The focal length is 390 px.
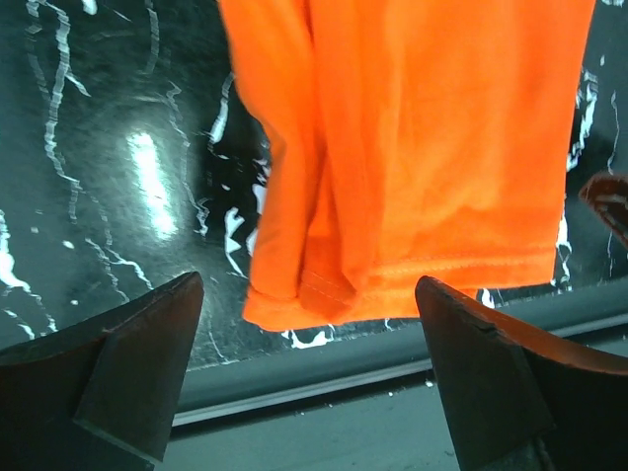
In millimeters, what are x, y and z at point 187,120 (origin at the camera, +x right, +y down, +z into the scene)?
(-57, -51, 172)

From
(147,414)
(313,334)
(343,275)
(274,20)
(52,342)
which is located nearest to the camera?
(52,342)

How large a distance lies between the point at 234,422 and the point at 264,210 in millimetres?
136

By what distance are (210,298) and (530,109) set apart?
0.186 m

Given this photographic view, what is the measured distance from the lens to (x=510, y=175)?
0.638 feet

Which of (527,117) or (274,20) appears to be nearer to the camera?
(274,20)

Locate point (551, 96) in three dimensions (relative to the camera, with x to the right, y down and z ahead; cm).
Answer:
(11.7, -6.9, 18.9)

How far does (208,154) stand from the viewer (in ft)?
0.581

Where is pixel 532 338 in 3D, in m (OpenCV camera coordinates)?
(0.051, 0.024, 0.088)

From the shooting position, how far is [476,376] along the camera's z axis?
0.096 meters

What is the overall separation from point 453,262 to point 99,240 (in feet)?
0.575

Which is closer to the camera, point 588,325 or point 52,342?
point 52,342

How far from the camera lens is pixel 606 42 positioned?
19.0 cm

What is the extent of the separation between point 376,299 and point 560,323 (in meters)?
0.137

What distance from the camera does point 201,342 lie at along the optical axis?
205mm

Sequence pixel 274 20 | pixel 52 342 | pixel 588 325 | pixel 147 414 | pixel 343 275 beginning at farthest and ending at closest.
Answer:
pixel 588 325
pixel 343 275
pixel 274 20
pixel 147 414
pixel 52 342

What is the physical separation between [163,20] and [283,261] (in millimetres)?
114

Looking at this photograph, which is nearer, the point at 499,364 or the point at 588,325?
the point at 499,364

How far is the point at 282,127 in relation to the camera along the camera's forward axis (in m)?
0.163

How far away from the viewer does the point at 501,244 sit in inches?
7.92

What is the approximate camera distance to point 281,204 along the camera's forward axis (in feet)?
0.562

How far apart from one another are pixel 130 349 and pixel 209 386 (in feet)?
0.463

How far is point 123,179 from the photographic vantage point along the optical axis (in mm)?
175
